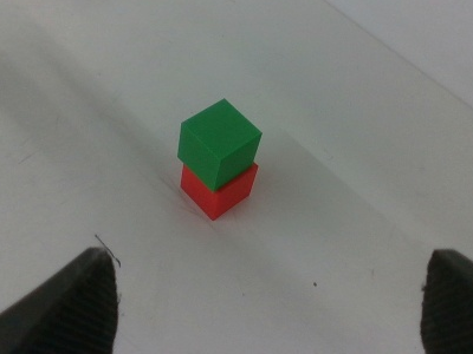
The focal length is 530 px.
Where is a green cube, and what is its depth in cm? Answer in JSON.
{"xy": [219, 137], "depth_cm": 45.0}
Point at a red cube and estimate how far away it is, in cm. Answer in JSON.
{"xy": [216, 201], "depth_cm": 48.6}
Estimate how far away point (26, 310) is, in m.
0.086
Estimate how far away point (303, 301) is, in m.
0.476
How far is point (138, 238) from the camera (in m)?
0.487
